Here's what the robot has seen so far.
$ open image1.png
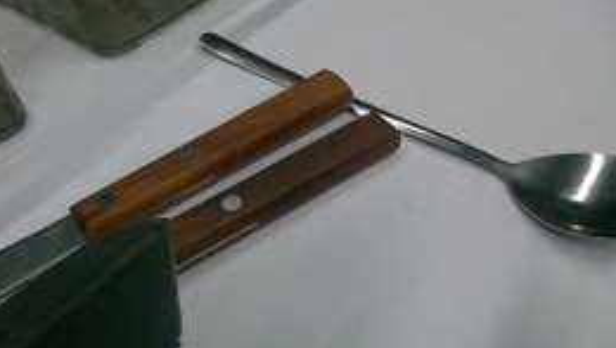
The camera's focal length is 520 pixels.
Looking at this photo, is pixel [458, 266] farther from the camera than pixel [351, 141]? No
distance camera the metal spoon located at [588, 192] Estimated at 6 inches.
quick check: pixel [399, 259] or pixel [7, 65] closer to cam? Looks like pixel [399, 259].
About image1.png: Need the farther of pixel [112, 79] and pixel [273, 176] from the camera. Pixel [112, 79] is the more distant one.
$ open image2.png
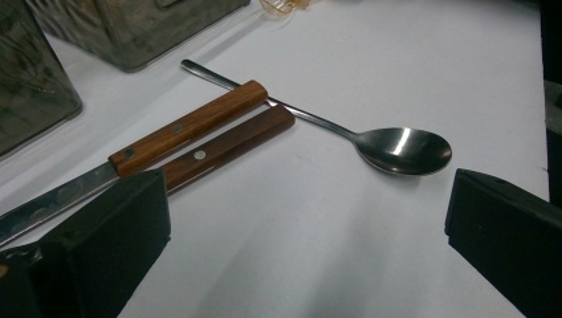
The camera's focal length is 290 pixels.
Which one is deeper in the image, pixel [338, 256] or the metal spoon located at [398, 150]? The metal spoon located at [398, 150] lies farther out.
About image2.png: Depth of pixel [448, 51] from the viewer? About 10 inches.
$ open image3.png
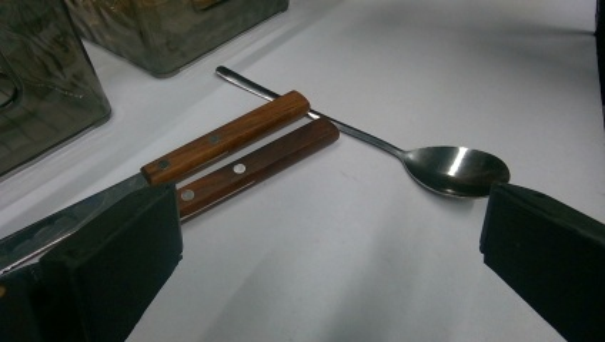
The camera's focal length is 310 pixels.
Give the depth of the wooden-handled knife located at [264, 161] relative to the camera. About 6 inches.
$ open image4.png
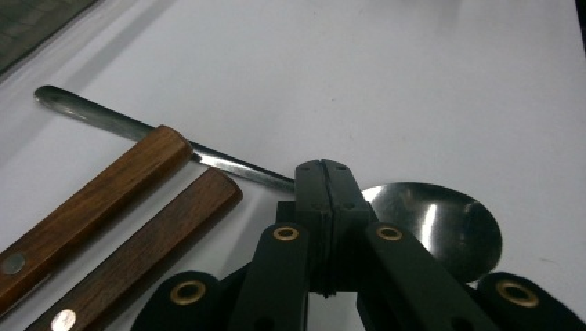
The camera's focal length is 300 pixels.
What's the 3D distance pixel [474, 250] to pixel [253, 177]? Approximately 3 inches.
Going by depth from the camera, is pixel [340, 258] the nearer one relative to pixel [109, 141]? Yes
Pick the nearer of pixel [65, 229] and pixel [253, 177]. Pixel [65, 229].
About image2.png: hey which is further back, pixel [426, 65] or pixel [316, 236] Looks like pixel [426, 65].
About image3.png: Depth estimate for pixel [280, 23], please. The camera is 10 inches from pixel [280, 23].
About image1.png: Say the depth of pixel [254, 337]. The depth is 5 inches.
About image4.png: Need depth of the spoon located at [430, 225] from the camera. About 4 inches.
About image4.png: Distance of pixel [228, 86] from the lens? Estimated at 5 inches.
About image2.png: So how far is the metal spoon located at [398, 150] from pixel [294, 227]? It comes to 3 inches.
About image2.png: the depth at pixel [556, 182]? Pixel [556, 182] sits about 7 inches away.
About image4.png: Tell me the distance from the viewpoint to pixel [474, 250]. The camera is 4 inches from pixel [474, 250].
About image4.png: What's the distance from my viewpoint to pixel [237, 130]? The camera is 5 inches from pixel [237, 130].
